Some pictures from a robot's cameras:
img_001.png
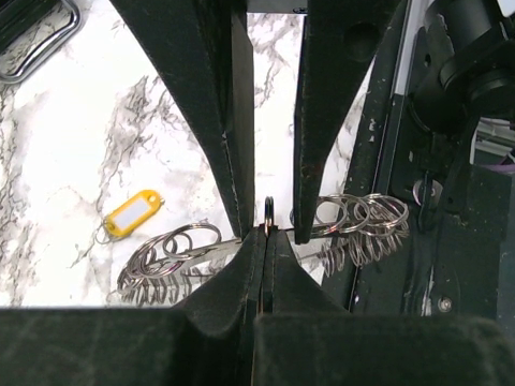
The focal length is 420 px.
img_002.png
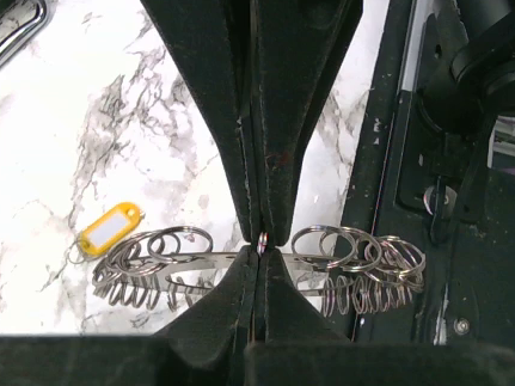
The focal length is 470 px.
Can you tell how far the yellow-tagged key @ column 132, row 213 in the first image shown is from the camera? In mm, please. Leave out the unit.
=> 356
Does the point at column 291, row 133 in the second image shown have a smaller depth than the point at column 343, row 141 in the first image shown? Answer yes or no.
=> yes
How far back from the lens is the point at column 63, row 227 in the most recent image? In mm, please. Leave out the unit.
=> 353
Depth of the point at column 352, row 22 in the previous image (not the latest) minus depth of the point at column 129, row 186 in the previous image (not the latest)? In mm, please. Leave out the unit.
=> -286
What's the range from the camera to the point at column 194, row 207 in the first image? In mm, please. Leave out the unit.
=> 364
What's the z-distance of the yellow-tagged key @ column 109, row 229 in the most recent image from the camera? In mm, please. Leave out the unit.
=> 351
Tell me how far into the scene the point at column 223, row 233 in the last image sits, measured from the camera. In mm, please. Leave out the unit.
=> 358
